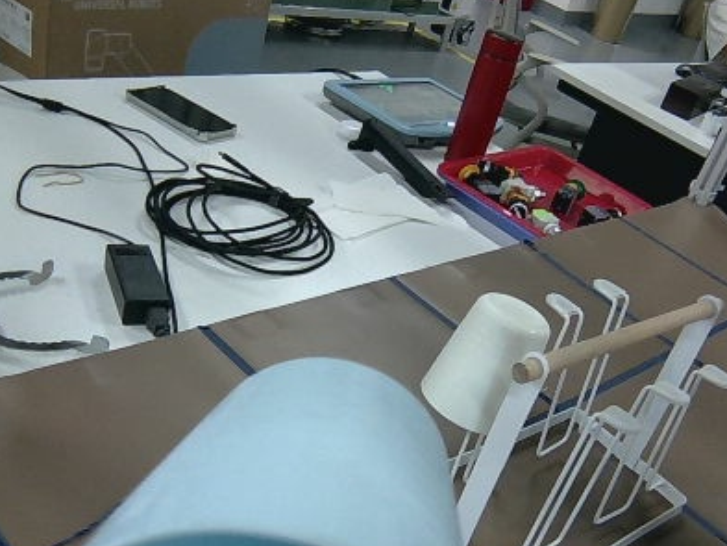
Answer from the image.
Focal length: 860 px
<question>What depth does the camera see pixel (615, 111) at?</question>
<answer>208.5 centimeters</answer>
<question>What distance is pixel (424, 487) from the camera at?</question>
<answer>15.1 centimeters</answer>
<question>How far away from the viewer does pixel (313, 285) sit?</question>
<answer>101.0 centimeters</answer>
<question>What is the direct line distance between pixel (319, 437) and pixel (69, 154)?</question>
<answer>105.8 centimeters</answer>
